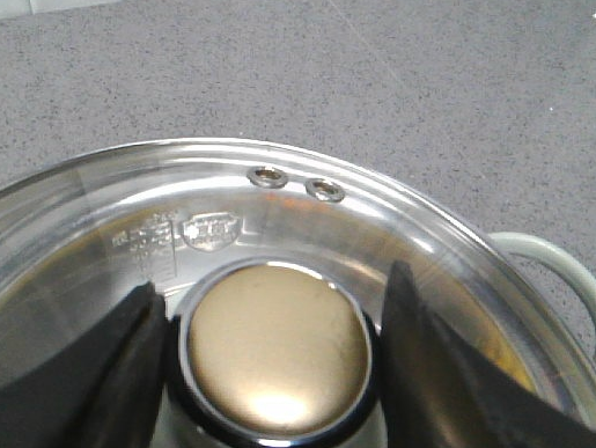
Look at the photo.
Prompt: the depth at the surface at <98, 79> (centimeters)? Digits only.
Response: 45.8

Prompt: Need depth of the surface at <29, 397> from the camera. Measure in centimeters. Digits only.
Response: 7.3

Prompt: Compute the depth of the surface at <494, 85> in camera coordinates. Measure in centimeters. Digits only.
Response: 51.4

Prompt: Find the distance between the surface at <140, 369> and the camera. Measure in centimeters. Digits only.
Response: 9.3

